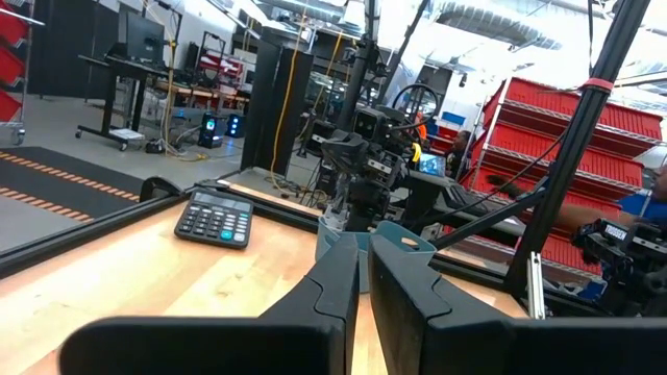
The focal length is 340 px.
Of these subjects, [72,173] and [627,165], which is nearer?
[627,165]

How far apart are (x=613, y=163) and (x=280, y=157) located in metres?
2.879

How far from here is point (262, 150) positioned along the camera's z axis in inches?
145.86

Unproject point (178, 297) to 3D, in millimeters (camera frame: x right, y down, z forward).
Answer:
(-193, 129, 410)

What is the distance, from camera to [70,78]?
3997mm

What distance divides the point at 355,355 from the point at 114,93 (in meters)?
4.179

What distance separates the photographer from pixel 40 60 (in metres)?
3.610

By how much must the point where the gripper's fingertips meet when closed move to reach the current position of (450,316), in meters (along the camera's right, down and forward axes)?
(0.009, 0.002, -0.052)

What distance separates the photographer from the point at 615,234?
27.80 inches

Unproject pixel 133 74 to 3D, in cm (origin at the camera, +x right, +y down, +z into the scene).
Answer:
(-212.9, -123.1, 351.5)

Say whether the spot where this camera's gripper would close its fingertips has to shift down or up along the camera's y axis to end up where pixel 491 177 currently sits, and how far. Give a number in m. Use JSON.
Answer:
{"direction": "up", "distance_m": 0.113}

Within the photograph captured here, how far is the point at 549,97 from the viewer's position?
6.910 ft

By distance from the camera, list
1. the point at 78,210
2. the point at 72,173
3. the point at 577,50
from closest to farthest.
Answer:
the point at 78,210
the point at 72,173
the point at 577,50

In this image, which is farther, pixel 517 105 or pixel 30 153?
pixel 30 153

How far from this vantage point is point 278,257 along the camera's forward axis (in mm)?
589

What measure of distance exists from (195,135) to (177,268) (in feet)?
15.505

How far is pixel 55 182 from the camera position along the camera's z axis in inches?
92.85

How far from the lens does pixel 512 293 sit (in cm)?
71.7

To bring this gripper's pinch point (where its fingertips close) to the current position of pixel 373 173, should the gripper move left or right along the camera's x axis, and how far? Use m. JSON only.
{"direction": "right", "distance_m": 0.053}

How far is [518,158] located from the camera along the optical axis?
87.43 inches

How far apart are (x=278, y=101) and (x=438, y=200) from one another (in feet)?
9.241

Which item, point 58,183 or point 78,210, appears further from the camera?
point 58,183

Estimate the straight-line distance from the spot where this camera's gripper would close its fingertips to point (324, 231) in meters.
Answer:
0.465

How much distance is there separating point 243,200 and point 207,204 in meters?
0.076

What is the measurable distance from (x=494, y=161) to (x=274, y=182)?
2.142m

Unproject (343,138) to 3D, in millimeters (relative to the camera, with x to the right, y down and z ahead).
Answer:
(12, -90, 572)

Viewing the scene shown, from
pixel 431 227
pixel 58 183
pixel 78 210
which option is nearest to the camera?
pixel 431 227
